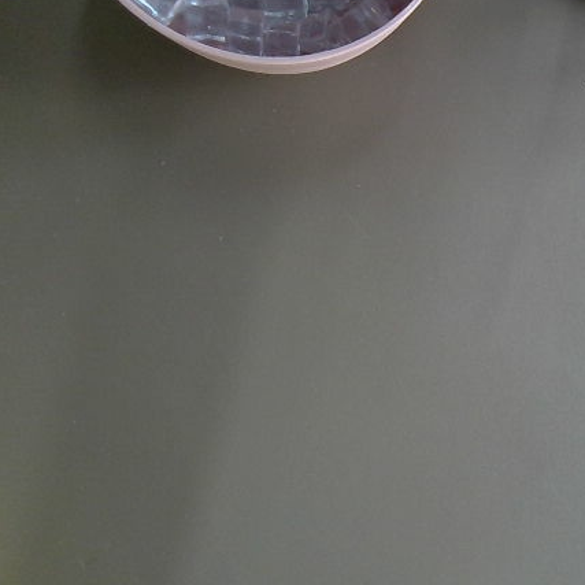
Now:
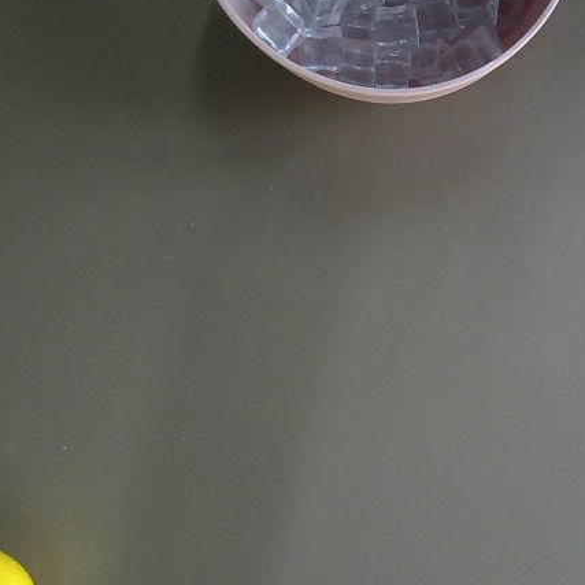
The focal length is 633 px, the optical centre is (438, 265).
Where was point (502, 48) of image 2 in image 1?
[391, 17]
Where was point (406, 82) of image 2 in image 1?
[296, 53]
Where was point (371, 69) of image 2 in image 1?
[259, 38]
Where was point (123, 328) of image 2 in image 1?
[5, 309]
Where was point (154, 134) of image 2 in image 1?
[33, 107]
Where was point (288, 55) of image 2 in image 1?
[169, 23]
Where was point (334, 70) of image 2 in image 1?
[221, 40]
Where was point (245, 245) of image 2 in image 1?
[135, 222]
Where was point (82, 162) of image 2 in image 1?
out of view
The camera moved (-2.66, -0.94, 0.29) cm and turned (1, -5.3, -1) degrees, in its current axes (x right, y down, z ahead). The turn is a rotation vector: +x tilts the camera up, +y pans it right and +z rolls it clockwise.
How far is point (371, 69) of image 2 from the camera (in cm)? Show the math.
Same point in image 1: (259, 38)
Lens distortion: small
With the camera's turn undone = (259, 38) rotated by (-1, 5.3, 1) degrees = (325, 53)
Parallax in x = 325 - 371 = -46 px
Pixels from centre = 325 - 438 = -113 px
Depth = (focal length × move right - pixels from centre × move ahead) / parallax = (633 × (-2.66) - (-113) × 0.29) / (-46) = (-1683.78 - (-32.77)) / (-46) = -1651.01 / (-46) = 35.9 cm
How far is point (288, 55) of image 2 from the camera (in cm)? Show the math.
Same point in image 1: (169, 23)
Lens distortion: small
With the camera's turn undone = (169, 23) rotated by (-1, 5.3, 1) degrees = (241, 39)
Parallax in x = 241 - 288 = -47 px
Pixels from centre = 241 - 438 = -197 px
Depth = (focal length × move right - pixels from centre × move ahead) / parallax = (633 × (-2.66) - (-197) × 0.29) / (-47) = (-1683.78 - (-57.13)) / (-47) = -1626.65 / (-47) = 34.6 cm
